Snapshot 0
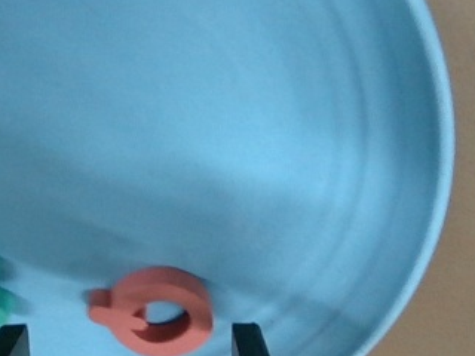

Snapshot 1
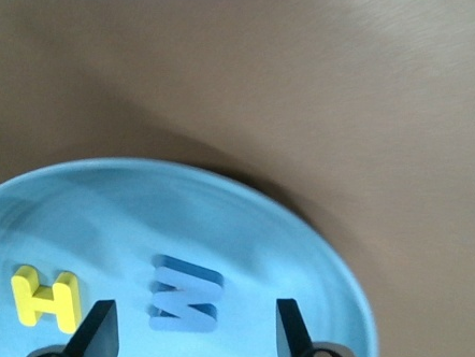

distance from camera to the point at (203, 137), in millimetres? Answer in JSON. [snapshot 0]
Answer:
{"answer_mm": 151}
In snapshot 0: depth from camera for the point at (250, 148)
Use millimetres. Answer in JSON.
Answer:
{"answer_mm": 153}
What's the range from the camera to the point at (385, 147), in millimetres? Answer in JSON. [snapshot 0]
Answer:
{"answer_mm": 144}
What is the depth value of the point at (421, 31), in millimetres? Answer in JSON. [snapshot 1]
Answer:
{"answer_mm": 137}
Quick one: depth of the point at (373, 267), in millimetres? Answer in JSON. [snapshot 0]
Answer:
{"answer_mm": 156}
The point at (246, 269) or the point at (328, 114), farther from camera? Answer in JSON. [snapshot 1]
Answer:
{"answer": "point at (246, 269)"}
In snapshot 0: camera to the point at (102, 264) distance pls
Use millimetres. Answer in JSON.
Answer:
{"answer_mm": 170}
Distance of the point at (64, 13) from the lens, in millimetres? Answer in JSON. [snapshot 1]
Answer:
{"answer_mm": 140}
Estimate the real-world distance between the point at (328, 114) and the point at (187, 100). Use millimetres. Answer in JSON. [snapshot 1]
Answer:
{"answer_mm": 52}
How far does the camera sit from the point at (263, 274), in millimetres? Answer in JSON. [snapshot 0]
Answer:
{"answer_mm": 173}
